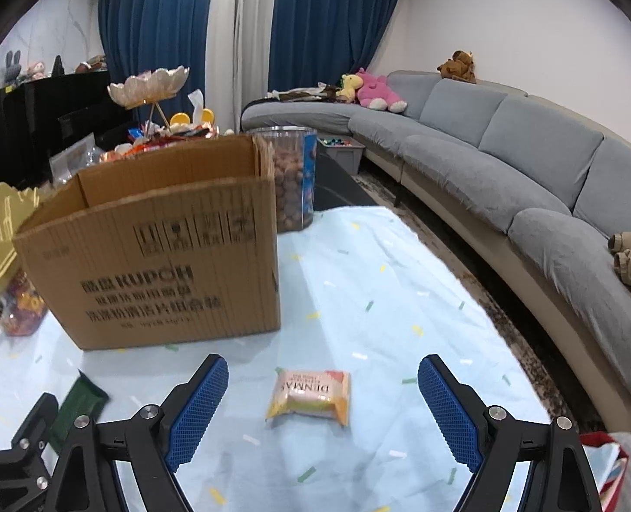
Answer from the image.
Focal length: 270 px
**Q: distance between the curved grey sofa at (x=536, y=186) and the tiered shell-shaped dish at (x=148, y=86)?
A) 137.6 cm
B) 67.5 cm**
A)

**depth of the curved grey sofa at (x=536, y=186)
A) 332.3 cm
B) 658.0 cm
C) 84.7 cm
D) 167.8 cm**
C)

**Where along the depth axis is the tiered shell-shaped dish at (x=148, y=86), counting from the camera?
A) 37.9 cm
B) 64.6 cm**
A)

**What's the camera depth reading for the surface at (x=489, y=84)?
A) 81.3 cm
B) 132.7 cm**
B)

